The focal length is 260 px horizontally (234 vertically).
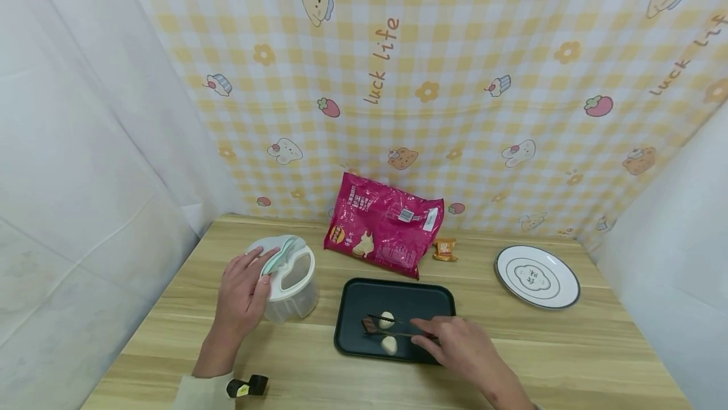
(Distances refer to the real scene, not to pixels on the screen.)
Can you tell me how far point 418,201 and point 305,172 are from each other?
0.278m

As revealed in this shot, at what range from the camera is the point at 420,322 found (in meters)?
0.439

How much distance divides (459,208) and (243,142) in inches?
21.03

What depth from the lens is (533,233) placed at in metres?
0.728

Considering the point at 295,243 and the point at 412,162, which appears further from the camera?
the point at 412,162

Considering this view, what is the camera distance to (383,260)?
610 millimetres

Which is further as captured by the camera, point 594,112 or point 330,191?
point 330,191

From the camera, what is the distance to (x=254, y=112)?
1.668 feet

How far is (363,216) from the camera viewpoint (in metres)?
0.635

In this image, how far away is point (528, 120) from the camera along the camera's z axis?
0.511 metres

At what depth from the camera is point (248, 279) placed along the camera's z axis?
0.406 meters

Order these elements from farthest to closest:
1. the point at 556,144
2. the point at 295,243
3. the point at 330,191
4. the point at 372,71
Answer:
the point at 330,191, the point at 556,144, the point at 295,243, the point at 372,71

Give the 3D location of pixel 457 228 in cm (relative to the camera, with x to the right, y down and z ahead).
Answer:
(24.6, 7.2, 73.1)

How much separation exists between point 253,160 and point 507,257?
65.9 centimetres

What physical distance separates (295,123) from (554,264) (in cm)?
70.1

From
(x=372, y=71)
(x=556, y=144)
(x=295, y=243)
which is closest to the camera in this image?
(x=372, y=71)

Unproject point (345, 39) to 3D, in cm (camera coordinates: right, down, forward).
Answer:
(-3.3, -27.5, 39.8)

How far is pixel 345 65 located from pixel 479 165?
36.1 cm

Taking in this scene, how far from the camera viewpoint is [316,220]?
2.439ft

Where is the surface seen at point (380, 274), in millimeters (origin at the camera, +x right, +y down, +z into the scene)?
(28, 178, 612)

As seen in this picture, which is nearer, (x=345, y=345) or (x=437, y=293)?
(x=345, y=345)

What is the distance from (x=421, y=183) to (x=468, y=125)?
7.46 inches

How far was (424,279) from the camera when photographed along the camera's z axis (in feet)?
2.013
